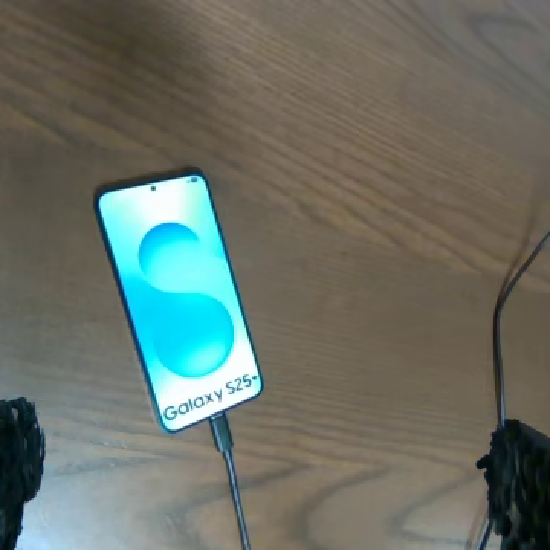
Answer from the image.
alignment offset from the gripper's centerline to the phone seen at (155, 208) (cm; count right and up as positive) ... (-6.9, -2.7)
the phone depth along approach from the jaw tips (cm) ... 22.7
